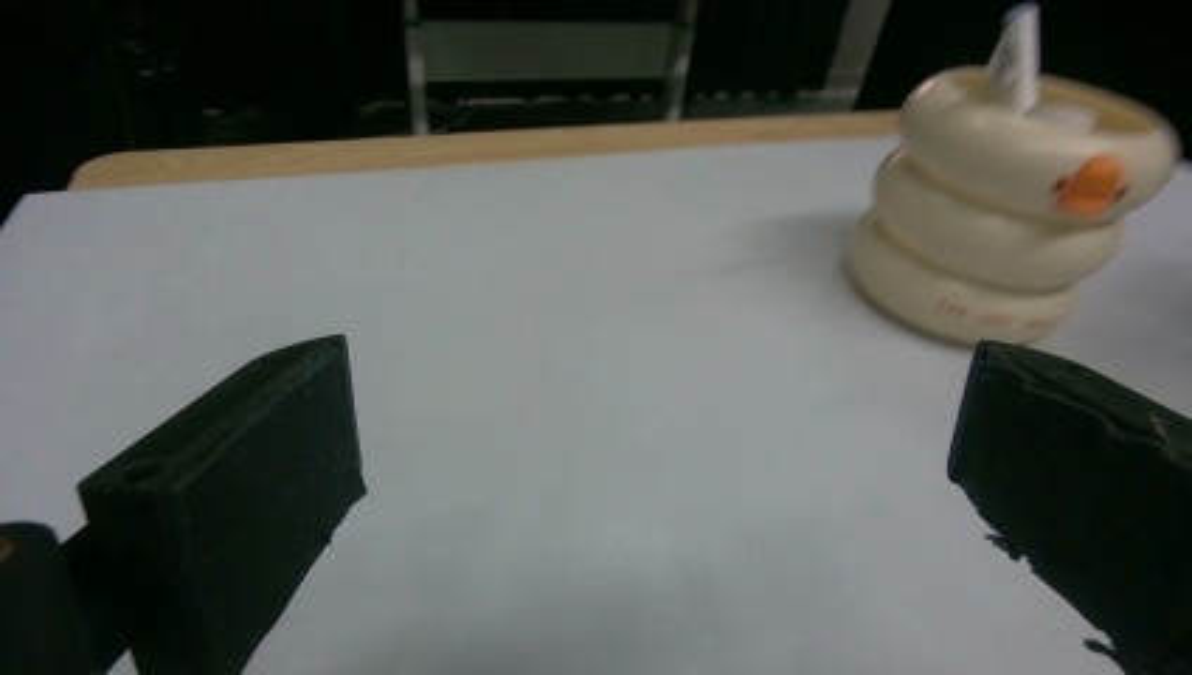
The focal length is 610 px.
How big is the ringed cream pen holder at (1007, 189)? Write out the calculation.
True size ≈ 13.1 cm
Edges: (958, 342), (1061, 80)
Size in pixels = √((1061 - 958)² + (342 - 80)²) = 282 px
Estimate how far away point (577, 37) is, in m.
1.704
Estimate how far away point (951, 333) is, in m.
0.273
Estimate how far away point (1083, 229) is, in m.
0.240
